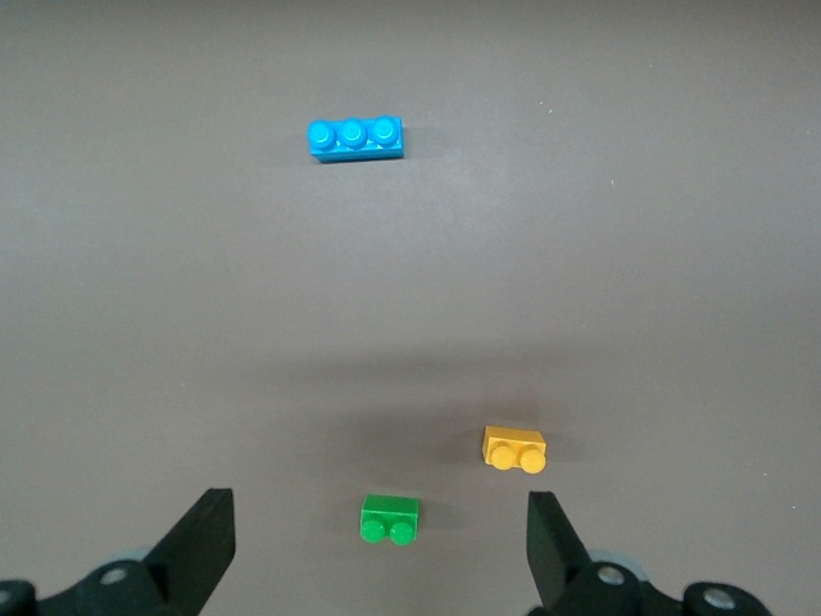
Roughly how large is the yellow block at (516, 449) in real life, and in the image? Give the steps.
Physical size ≈ 6.6 cm
Edge pixels: (482, 446), (545, 452)
Apparent size = √((545 − 482)² + (452 − 446)²) = 63 px
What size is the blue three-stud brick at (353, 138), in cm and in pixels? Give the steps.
Physical size ≈ 9.1 cm
Edge pixels: (309, 142), (402, 135)
Apparent size = √((402 − 309)² + (142 − 135)²) = 93 px
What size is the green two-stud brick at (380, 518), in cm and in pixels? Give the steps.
Physical size ≈ 6.3 cm
Edge pixels: (360, 517), (417, 522)
Apparent size = √((417 − 360)² + (522 − 517)²) = 57 px
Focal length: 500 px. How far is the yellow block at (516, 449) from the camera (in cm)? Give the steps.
Distance from the camera = focal length × physical size / apparent size = 500 × 6.6 / 63 = 52.4 cm
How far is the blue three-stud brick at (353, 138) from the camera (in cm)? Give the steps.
Distance from the camera = focal length × physical size / apparent size = 500 × 9.1 / 93 = 48.9 cm
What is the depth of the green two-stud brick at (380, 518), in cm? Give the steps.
Distance from the camera = focal length × physical size / apparent size = 500 × 6.3 / 57 = 55.3 cm
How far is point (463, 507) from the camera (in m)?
0.585
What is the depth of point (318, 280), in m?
0.552
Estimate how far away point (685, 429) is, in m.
0.565
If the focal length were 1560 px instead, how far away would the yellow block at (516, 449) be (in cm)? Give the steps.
Distance from the camera = focal length × physical size / apparent size = 1560 × 6.6 / 63 = 163.4 cm
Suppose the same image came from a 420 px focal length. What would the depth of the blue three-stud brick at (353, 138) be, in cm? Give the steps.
Distance from the camera = focal length × physical size / apparent size = 420 × 9.1 / 93 = 41.1 cm
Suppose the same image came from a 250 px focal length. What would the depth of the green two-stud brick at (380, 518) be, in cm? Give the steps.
Distance from the camera = focal length × physical size / apparent size = 250 × 6.3 / 57 = 27.6 cm
